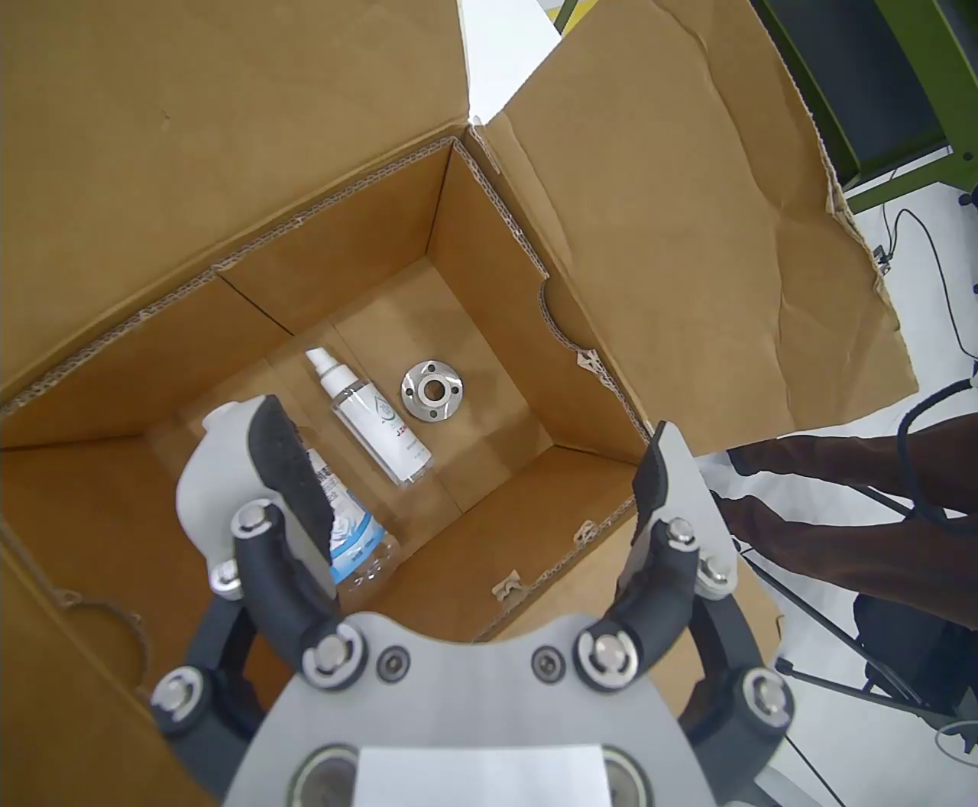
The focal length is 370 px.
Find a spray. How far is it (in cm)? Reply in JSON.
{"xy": [374, 429], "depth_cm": 29.8}
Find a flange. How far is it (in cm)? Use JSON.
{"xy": [432, 390], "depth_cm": 33.5}
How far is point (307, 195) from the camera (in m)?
0.171
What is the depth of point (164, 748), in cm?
15.5
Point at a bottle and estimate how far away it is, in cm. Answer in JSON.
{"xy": [355, 535], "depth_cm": 27.0}
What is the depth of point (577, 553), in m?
0.214
